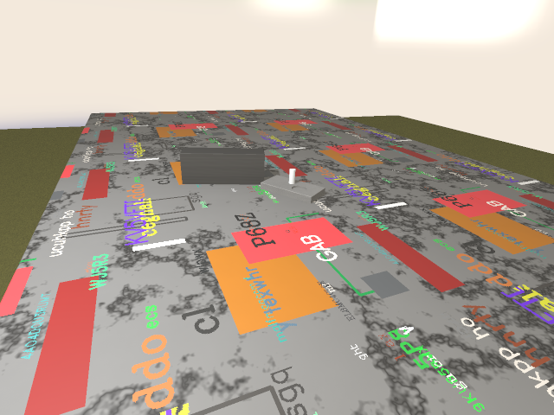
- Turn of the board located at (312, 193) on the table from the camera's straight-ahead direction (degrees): 57 degrees
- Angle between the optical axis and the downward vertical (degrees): 65 degrees
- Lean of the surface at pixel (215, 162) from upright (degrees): 0 degrees
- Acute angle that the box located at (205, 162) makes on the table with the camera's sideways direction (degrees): 6 degrees
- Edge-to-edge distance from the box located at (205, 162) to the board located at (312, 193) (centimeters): 0.7 cm
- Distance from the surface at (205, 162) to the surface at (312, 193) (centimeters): 19.5 cm
